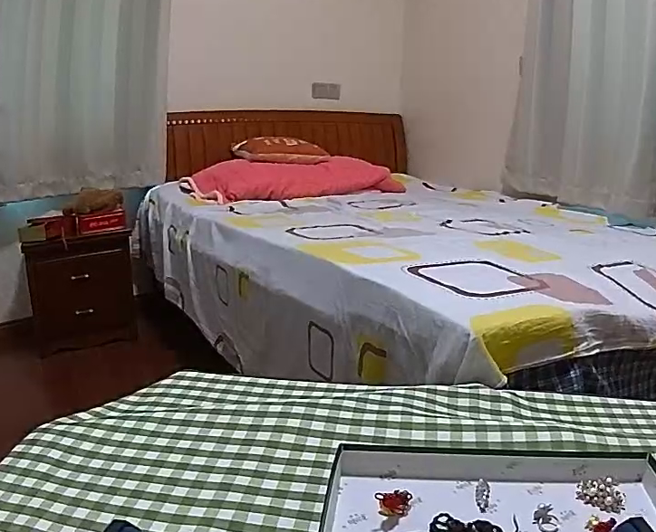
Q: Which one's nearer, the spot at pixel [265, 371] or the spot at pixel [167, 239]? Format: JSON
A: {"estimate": "spot at pixel [265, 371]"}
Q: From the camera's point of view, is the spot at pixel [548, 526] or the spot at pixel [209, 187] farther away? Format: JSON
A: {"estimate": "spot at pixel [209, 187]"}
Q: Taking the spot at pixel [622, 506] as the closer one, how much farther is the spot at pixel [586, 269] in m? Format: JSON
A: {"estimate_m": 0.76}
